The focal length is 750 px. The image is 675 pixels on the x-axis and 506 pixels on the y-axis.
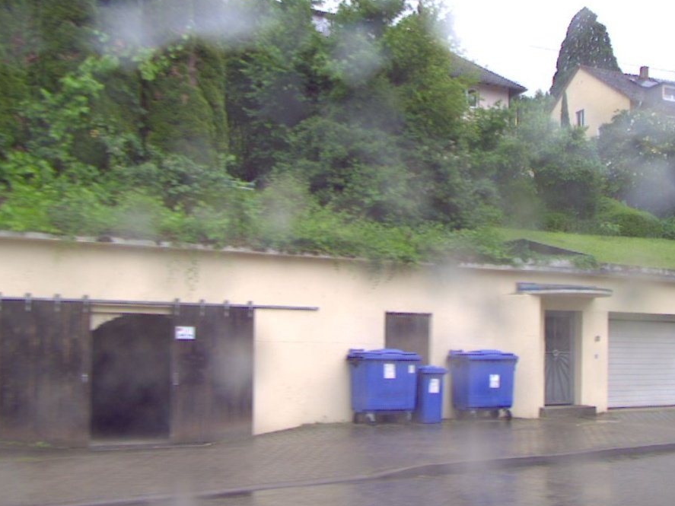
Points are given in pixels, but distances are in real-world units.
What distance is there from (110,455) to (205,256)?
15.0 ft

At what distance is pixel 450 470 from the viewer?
32.5ft

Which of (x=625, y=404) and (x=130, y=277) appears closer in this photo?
(x=130, y=277)

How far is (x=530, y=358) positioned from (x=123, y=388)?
33.4ft

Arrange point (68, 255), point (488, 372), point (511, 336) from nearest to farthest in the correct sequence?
point (68, 255)
point (488, 372)
point (511, 336)

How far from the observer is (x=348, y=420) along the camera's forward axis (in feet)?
44.9

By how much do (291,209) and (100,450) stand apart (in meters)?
7.08

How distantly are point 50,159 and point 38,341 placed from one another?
4.25m

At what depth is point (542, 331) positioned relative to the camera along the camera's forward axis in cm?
1717

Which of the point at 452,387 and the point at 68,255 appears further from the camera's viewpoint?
the point at 452,387

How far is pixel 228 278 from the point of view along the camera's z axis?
13189 millimetres

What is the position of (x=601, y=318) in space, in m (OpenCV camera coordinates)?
(5.94, 1.44, 17.09)

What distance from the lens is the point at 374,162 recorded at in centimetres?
1631

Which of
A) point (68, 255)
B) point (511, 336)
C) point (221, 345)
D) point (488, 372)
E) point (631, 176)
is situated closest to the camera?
point (68, 255)

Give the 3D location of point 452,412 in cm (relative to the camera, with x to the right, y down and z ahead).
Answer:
(231, 310, 1499)

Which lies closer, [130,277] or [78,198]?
[130,277]

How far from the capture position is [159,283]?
12662mm

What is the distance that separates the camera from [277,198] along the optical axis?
599 inches

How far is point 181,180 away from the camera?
14.8 m

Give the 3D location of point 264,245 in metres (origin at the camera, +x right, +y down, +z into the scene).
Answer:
(-1.31, -0.13, 13.32)

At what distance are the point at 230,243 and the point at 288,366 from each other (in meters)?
2.42

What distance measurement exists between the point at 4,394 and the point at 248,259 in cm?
462

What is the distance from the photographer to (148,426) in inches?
590
